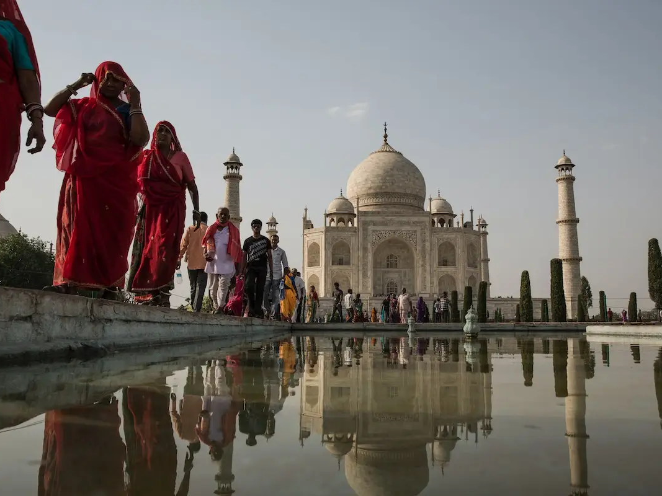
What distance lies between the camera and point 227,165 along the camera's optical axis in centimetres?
2896

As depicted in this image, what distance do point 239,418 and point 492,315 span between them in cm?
2825

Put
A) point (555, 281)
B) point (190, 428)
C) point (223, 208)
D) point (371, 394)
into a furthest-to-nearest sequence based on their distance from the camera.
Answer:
point (555, 281) > point (223, 208) > point (371, 394) > point (190, 428)

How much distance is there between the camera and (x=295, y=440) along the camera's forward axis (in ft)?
3.57

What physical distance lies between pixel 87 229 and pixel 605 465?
3090 millimetres

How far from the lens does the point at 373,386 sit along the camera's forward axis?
187 centimetres

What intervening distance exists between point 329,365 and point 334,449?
1764mm

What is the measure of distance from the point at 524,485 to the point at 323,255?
2943 centimetres

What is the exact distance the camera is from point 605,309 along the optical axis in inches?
908

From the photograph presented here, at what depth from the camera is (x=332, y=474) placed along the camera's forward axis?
0.87 m

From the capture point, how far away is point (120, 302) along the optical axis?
3030 mm

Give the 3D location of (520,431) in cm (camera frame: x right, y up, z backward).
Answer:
(40, -39, -116)

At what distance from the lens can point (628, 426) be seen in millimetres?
1199

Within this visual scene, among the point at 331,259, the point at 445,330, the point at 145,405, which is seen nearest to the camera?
the point at 145,405

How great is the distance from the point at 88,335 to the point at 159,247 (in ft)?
5.59

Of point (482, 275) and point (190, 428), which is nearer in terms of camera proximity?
point (190, 428)

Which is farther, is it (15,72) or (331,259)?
(331,259)

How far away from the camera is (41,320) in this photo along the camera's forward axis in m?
2.37

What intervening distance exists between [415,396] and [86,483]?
1.05 m

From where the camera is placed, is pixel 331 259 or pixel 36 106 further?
pixel 331 259

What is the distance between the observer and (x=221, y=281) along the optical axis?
626 centimetres

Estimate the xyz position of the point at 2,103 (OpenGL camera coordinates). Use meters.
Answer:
(-1.53, 0.68, -2.59)

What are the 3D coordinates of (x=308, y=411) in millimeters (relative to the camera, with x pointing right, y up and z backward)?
(-57, -420, -1420)
